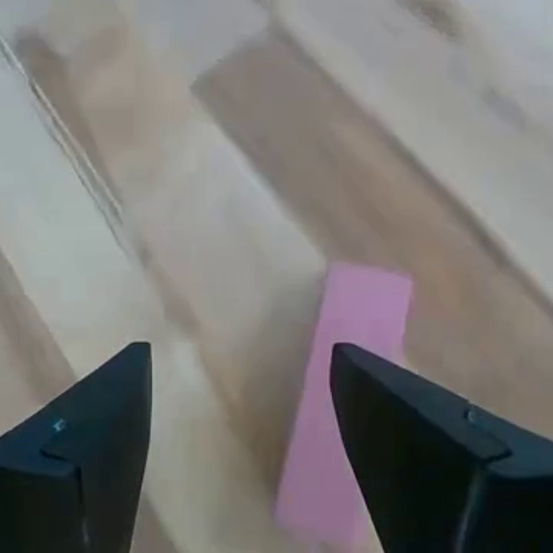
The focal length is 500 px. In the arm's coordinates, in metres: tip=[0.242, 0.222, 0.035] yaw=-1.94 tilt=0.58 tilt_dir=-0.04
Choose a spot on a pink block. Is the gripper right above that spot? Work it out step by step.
Pink block: pixel (320, 437)
Spot straight below the gripper: (271, 364)
Error right in the image ≈ 0.014 m
Error up in the image ≈ -0.020 m
Image right, in the arm's axes = (cos(yaw), sin(yaw)) = (cos(-1.94), sin(-1.94)) = (-0.361, -0.933)
Image up, in the arm's axes = (-sin(yaw), cos(yaw)) = (0.933, -0.361)
Move = error right * image right + error up * image up = 0.014 * (-0.361, -0.933) + (-0.020) * (0.933, -0.361) = (-0.024, -0.006) m
Target = tip + move = (0.242, 0.222) + (-0.024, -0.006) = (0.218, 0.216) m
Distance to move = sqrt((-0.024)^2 + (-0.006)^2) = 0.025 m
Lined up (within 0.02 m)? 0.025 >= 0.02, so no
